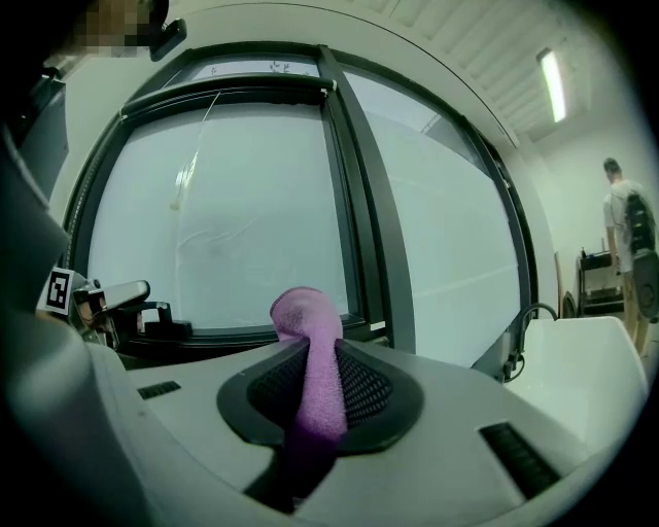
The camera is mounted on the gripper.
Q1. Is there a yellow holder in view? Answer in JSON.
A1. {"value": false}

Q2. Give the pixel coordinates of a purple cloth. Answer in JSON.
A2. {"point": [315, 354]}

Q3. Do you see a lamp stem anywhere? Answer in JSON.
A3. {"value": false}

